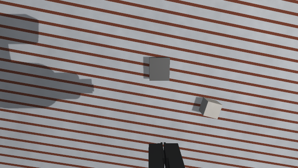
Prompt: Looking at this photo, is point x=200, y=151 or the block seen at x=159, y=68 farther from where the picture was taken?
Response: Comparing the block seen at x=159, y=68 and point x=200, y=151, the more distant object is point x=200, y=151.

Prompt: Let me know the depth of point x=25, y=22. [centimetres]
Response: Relative to the camera, point x=25, y=22 sits at a depth of 31.4 centimeters.

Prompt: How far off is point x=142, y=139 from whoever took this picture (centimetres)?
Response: Relative to the camera, point x=142, y=139 sits at a depth of 36.6 centimeters.

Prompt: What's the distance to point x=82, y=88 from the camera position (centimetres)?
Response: The picture puts point x=82, y=88 at a depth of 34.1 centimeters.

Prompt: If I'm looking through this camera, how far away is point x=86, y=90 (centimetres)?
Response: Along the camera's viewing axis, point x=86, y=90 is 34.2 centimeters out.

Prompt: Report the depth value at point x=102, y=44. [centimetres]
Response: The range from the camera to point x=102, y=44 is 32.4 centimeters.

